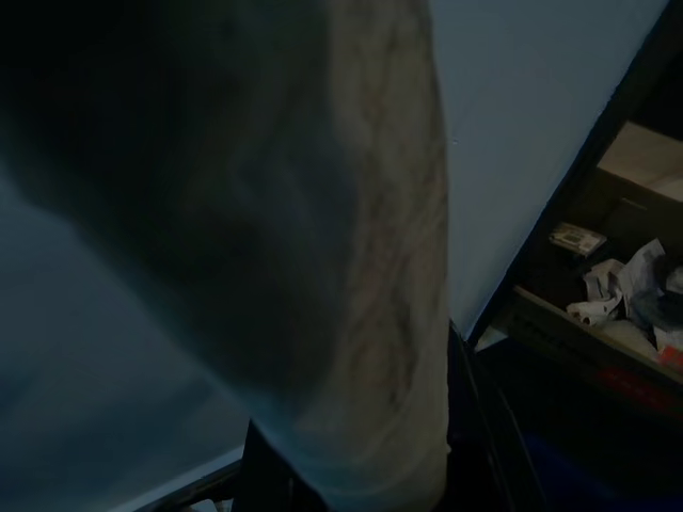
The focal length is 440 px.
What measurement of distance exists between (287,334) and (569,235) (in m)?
0.87

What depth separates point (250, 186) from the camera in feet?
0.18

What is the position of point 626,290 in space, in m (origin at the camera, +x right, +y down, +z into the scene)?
(0.487, 0.062, 0.749)

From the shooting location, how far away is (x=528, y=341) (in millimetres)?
729

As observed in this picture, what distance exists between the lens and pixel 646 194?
2.382 feet

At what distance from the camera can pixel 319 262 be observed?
0.197 feet

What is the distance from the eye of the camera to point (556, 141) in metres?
0.36

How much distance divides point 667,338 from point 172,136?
858 mm

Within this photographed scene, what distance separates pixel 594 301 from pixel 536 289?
0.10 metres

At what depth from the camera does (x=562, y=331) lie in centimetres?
65.8

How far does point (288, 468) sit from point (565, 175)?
41.4 cm

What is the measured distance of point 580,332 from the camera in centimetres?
63.8

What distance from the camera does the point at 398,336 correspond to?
2.54 inches

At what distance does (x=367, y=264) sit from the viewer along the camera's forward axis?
0.06m

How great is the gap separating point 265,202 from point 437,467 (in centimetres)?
4.8

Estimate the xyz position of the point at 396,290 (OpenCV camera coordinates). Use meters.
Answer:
(0.008, 0.005, 0.065)

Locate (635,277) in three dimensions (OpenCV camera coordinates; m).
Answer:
(0.508, 0.041, 0.757)

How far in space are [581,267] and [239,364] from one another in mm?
853
